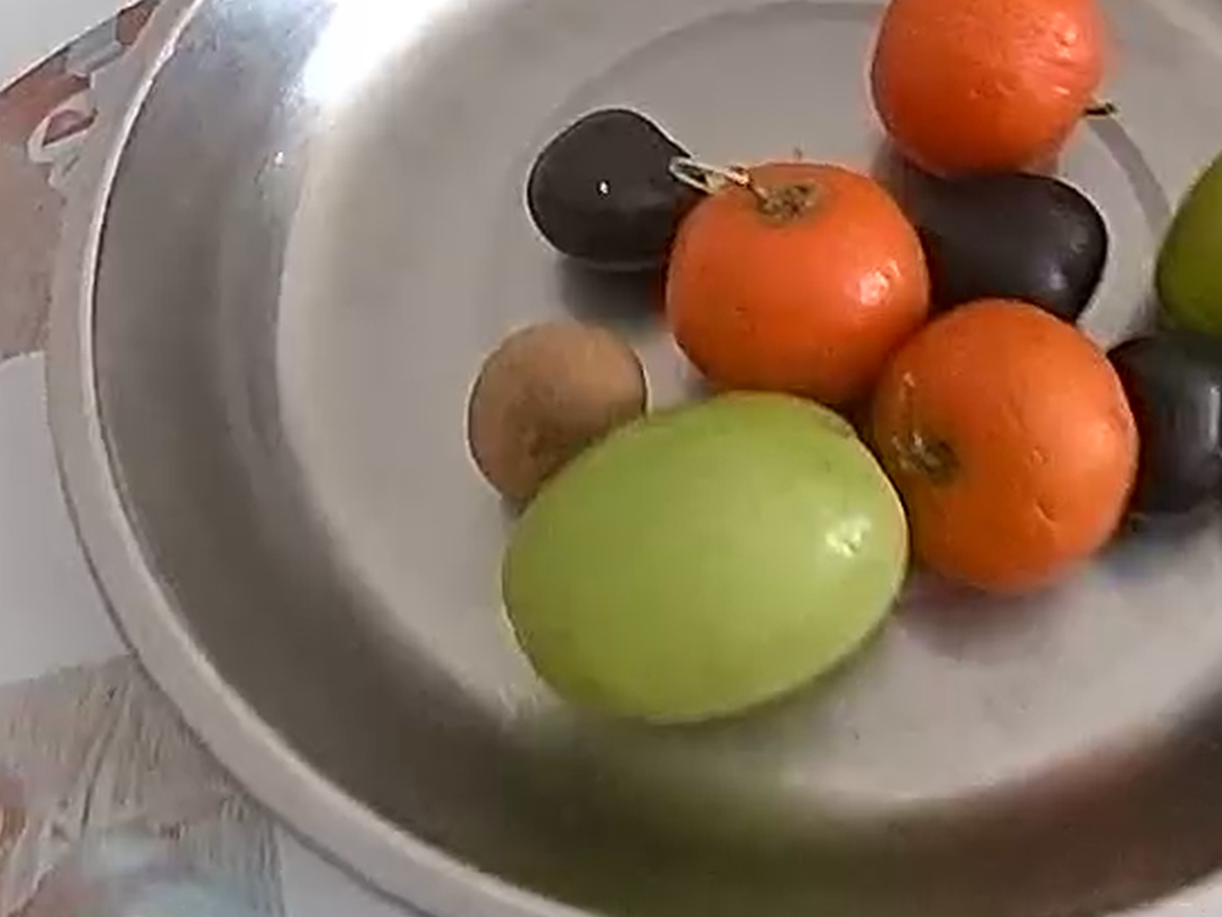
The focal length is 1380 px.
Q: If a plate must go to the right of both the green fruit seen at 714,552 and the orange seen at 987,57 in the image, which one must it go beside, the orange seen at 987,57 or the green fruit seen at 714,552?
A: The orange.
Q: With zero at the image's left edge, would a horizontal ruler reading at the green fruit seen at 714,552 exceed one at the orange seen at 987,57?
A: No.
